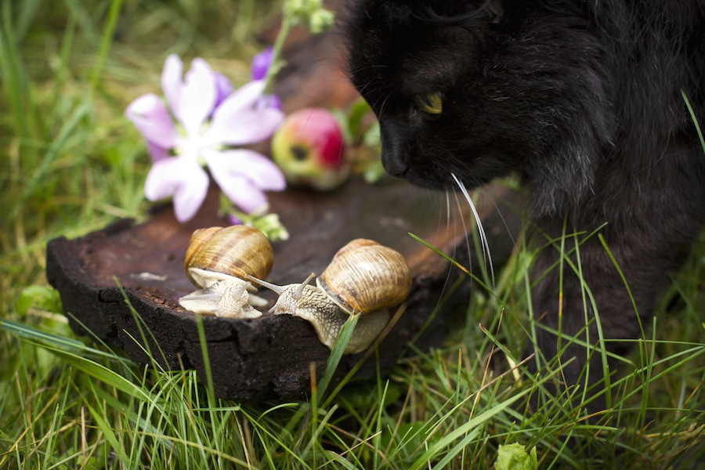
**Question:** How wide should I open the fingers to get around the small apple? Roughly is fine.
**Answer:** 49 mm

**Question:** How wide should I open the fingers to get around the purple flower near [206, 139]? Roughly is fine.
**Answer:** 90 mm

